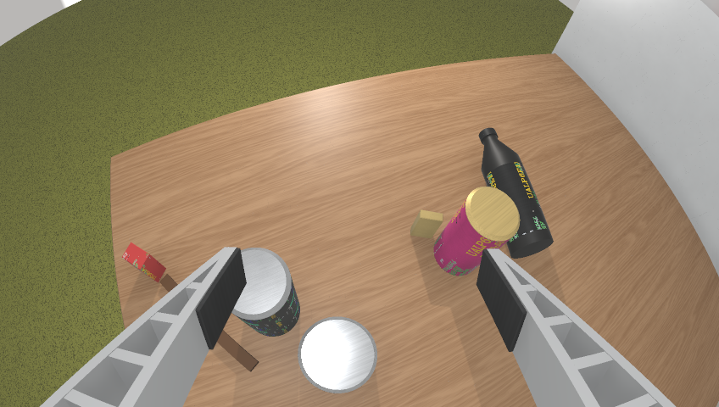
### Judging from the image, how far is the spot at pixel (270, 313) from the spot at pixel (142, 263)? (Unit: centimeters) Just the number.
19.4

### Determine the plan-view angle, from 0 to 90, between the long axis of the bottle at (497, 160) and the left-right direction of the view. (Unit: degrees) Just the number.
82

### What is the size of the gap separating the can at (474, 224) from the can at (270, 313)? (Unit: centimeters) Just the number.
18.2

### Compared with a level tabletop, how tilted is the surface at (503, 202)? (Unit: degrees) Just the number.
0

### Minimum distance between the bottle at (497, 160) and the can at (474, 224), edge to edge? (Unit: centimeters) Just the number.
3.8

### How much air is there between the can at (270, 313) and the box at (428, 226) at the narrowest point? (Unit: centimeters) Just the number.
16.9

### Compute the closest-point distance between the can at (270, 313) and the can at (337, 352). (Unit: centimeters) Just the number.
1.7

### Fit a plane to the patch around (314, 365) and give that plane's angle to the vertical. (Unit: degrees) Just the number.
90

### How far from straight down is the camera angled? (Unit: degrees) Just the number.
31

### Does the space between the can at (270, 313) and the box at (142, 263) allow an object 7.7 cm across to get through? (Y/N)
Y

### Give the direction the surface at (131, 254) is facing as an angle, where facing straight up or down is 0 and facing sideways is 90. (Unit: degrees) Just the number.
0

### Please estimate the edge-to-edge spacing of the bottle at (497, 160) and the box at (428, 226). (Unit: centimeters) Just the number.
9.8

